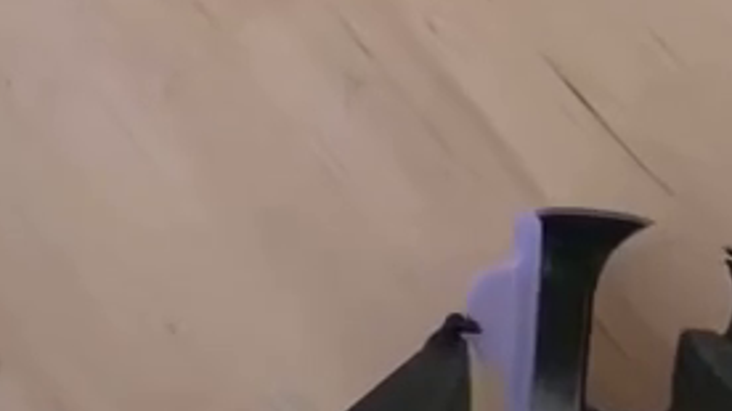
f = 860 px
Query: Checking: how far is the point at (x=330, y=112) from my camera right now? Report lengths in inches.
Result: Approx. 5.6 in
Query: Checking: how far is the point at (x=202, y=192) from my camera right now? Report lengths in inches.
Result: Approx. 5.8 in
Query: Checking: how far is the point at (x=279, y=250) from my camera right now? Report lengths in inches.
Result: Approx. 5.6 in
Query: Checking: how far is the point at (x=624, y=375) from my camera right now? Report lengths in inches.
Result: Approx. 4.8 in
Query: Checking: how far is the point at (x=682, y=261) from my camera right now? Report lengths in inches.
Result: Approx. 4.8 in
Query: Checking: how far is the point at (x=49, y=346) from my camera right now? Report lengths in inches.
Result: Approx. 6.1 in
